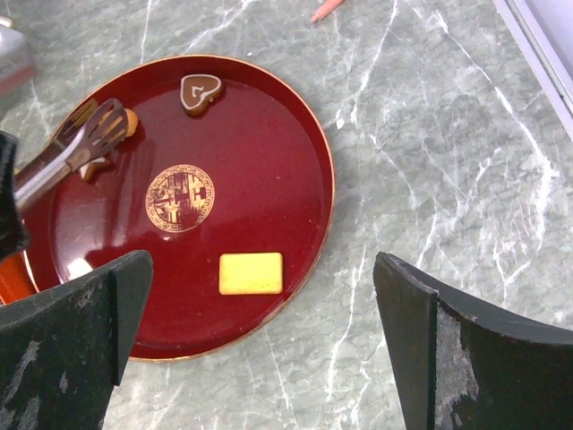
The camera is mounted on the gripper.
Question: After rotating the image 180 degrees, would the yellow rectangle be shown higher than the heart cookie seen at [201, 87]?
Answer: yes

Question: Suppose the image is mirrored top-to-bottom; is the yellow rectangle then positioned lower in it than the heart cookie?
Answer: no

